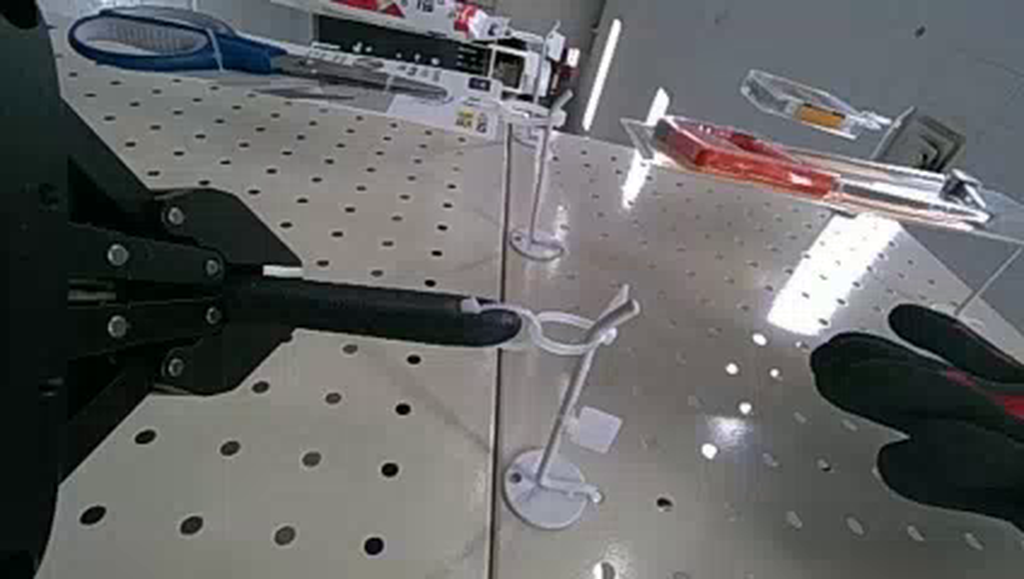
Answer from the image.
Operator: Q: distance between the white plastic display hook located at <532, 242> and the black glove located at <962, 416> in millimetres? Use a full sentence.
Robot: The 3D distance between the white plastic display hook located at <532, 242> and the black glove located at <962, 416> comes to 230 mm.
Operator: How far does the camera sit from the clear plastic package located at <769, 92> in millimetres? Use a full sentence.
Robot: The clear plastic package located at <769, 92> is at a depth of 427 mm.
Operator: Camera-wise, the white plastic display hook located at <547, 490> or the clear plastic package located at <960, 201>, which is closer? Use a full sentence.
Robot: Looking at the white plastic display hook located at <547, 490> and the clear plastic package located at <960, 201>, what sits nearer the lens is the white plastic display hook.
